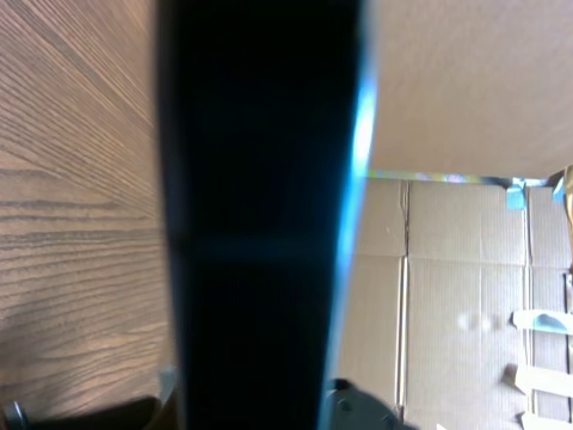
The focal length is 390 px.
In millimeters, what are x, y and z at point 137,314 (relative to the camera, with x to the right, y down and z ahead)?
(-158, 106, 399)

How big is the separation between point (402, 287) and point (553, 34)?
69.0cm

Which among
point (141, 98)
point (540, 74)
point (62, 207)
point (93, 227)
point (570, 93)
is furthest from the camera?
point (570, 93)

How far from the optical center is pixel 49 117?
242mm

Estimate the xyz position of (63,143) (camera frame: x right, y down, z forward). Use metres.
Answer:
(-0.157, -0.050, 0.259)

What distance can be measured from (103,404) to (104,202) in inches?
7.15

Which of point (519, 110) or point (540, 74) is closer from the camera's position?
point (540, 74)

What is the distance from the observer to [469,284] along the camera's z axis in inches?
41.30

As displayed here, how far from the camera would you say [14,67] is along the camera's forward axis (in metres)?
0.210

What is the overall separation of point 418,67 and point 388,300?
2.121 feet

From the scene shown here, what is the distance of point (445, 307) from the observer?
104.4 centimetres

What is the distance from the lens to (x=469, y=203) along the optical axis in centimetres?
107.9

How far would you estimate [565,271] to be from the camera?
1.041 metres

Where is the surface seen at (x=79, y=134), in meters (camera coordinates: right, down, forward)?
(-0.155, -0.060, 0.276)

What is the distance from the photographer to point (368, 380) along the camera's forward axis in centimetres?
102.8

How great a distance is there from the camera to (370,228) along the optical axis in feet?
3.570

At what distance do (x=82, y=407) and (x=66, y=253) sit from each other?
13.3 cm

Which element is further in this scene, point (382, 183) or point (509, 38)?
point (382, 183)

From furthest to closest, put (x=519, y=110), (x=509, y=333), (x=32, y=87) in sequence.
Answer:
(x=509, y=333)
(x=519, y=110)
(x=32, y=87)

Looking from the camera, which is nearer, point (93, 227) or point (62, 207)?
point (62, 207)

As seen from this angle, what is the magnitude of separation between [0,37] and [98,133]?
0.109m

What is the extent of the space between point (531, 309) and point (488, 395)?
0.242 metres

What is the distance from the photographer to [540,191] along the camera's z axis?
1.075 meters
